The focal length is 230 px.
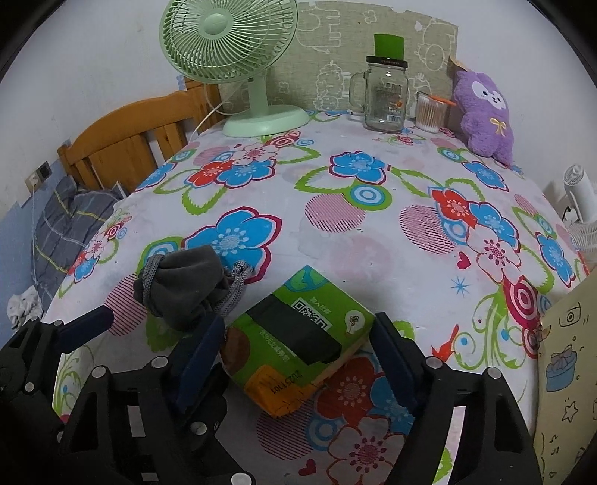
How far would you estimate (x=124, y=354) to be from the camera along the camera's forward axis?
0.394 ft

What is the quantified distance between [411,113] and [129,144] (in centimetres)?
82.6

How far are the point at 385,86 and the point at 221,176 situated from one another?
0.980ft

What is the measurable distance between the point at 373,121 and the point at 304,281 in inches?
13.62

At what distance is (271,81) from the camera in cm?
41.9

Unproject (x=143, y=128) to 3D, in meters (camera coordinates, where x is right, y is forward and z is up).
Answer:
(-0.462, 0.498, 0.386)

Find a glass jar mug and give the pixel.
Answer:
[384,97]

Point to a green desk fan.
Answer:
(231, 49)

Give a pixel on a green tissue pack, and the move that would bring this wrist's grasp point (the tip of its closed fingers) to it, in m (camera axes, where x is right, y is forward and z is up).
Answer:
(299, 336), offset (0.000, -0.028, 0.000)

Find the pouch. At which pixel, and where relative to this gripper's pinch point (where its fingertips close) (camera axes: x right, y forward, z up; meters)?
[183,284], offset (-0.066, -0.010, 0.020)

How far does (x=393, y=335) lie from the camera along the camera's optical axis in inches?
3.48

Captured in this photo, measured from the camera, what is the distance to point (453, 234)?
0.172 m

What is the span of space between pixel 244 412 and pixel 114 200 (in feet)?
2.833

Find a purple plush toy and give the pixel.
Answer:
[485, 112]

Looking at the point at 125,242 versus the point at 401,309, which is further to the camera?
the point at 125,242

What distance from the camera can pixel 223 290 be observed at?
0.139 metres

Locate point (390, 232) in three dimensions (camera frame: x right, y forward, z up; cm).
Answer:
(7.8, 17.8, 1.9)

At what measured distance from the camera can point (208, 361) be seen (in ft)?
0.290

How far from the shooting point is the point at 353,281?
15.1 centimetres

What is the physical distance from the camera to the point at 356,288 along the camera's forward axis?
147 mm

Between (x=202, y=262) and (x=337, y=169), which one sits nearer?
(x=202, y=262)

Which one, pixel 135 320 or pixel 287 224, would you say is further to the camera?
pixel 287 224
